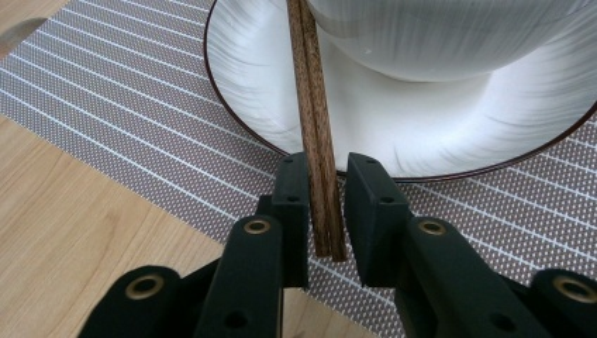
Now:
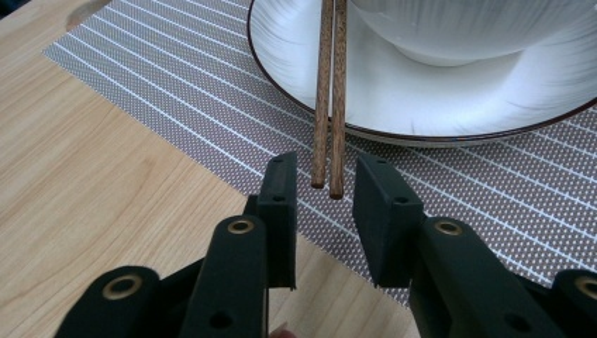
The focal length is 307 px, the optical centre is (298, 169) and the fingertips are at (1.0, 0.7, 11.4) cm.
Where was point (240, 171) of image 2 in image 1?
[216, 219]
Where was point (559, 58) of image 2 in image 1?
[541, 68]
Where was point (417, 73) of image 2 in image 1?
[396, 97]
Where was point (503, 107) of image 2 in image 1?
[489, 126]
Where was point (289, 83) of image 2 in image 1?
[256, 115]
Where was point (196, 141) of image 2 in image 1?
[163, 187]
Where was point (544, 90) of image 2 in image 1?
[530, 106]
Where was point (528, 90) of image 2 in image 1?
[513, 106]
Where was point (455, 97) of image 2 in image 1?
[437, 117]
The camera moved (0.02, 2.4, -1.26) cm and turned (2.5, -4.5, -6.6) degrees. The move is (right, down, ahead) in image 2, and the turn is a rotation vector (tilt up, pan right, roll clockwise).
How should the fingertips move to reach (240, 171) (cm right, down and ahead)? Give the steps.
Same point in image 1: (216, 219)
Lens distortion: small
Without the rotation = (216, 219) rotated by (-2.5, 4.5, 6.6) degrees = (235, 223)
Disparity in y = 223 - 171 = 52 px
Pixels from centre = 223 - 169 = 54 px
Depth = (focal length × move down - pixels from centre × move ahead) / disparity = (307 × 2.4 - 54 × (-1.26)) / 52 = (736.8 - (-68.04)) / 52 = 804.84 / 52 = 15.5 cm
Right of the camera = (x - centre x) × depth / focal length = (240 - 298) × 15.5 / 307 = -2.9 cm
Down from the camera = (y - centre y) × depth / focal length = (171 - 169) × 15.5 / 307 = 0.1 cm
From the fingertips = (right, down, depth) - fingertips = (-2.9, 0.1, 15.5) - (1.0, 0.7, 11.4) = (-3.9, -0.6, 4.1) cm
Between the fingers? no
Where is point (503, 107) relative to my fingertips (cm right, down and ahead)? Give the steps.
Same point in image 1: (489, 126)
Lens distortion: small
Without the rotation = (489, 126) rotated by (-2.5, 4.5, 6.6) degrees = (527, 162)
Disparity in y = 162 - 107 = 55 px
Pixels from centre = 162 - 169 = -7 px
Depth = (focal length × move down - pixels from centre × move ahead) / disparity = (307 × 2.4 - (-7) × (-1.26)) / 55 = (736.8 - 8.82) / 55 = 727.98 / 55 = 13.2 cm
Right of the camera = (x - centre x) × depth / focal length = (503 - 298) × 13.2 / 307 = 8.8 cm
Down from the camera = (y - centre y) × depth / focal length = (107 - 169) × 13.2 / 307 = -2.7 cm
From the fingertips = (right, down, depth) - fingertips = (8.8, -2.7, 13.2) - (1.0, 0.7, 11.4) = (7.8, -3.4, 1.8) cm
Between the fingers? no
